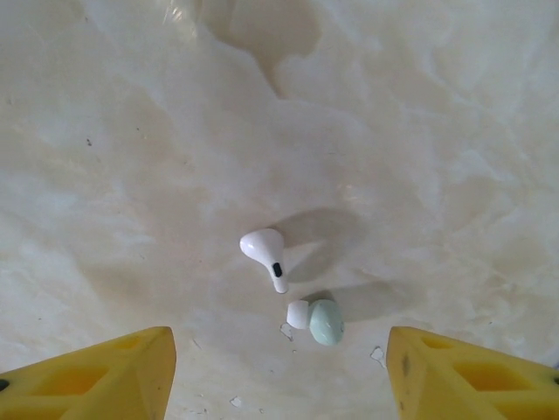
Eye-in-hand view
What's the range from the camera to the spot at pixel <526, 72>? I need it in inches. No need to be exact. 5 inches
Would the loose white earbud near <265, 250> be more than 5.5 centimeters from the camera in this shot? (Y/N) Y
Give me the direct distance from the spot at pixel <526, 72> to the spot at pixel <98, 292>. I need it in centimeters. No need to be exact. 19 centimeters
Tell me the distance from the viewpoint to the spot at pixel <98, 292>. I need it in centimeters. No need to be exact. 14 centimeters
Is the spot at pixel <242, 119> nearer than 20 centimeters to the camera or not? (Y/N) Y
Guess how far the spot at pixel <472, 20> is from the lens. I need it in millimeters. 112 millimeters
